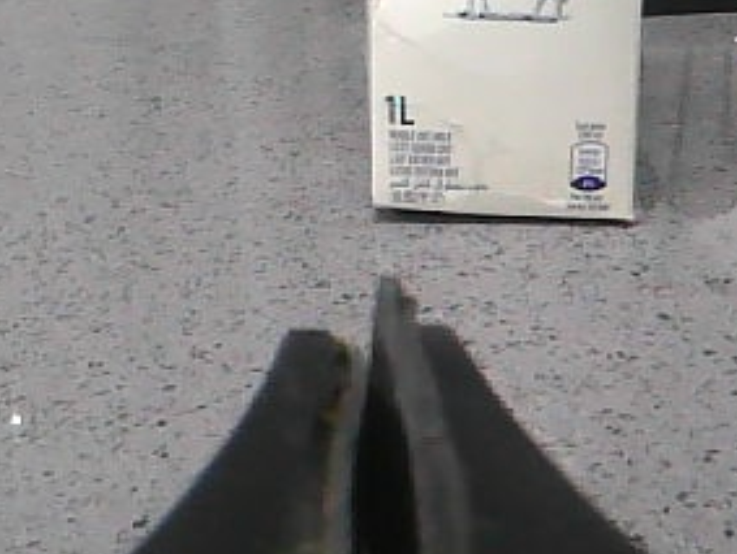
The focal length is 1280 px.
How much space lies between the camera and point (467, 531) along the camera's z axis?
80mm

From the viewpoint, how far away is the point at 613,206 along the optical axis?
36.1 centimetres

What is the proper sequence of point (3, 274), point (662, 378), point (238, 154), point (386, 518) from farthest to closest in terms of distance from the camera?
point (238, 154)
point (3, 274)
point (662, 378)
point (386, 518)

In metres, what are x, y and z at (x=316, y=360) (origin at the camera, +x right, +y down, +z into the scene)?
(-0.004, 0.007, 0.106)

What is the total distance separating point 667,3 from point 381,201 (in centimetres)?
23.4

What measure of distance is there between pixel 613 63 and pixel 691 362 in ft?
0.279

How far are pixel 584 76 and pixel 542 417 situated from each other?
10.3cm

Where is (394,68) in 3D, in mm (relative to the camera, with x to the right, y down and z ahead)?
(7, -57, 348)

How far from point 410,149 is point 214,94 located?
145 mm

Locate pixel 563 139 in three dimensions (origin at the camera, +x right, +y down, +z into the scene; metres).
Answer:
(0.054, -0.038, 0.351)

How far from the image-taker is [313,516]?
0.270 ft

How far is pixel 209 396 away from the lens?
0.299m

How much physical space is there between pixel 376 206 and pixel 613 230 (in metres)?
0.070

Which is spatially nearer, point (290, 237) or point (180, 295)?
point (180, 295)

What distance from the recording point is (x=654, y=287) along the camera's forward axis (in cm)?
33.4

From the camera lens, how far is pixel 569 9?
332 mm

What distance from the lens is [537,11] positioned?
1.096 feet

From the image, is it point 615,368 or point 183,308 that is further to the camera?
point 183,308

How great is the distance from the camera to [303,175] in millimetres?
408

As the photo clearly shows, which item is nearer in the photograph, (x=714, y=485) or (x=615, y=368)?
(x=714, y=485)

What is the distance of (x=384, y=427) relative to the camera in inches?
4.08

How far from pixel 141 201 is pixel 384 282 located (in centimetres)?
10.0

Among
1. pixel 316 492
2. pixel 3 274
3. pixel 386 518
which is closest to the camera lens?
pixel 316 492
